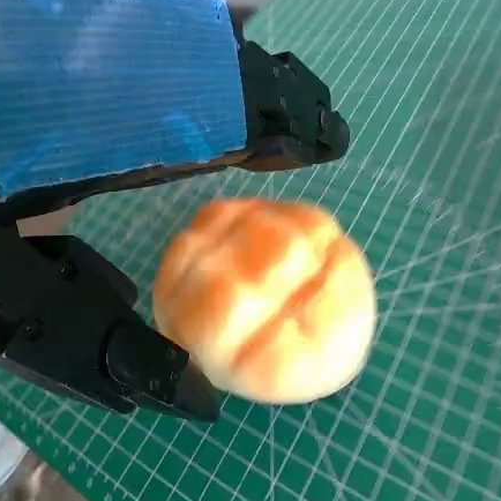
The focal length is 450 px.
(1) Grasp planning: width of the round bun? Round it.
Solution: 7 centimeters
(2) What depth would a depth sensor at the camera report for the round bun? Round it.
Solution: 14 centimeters
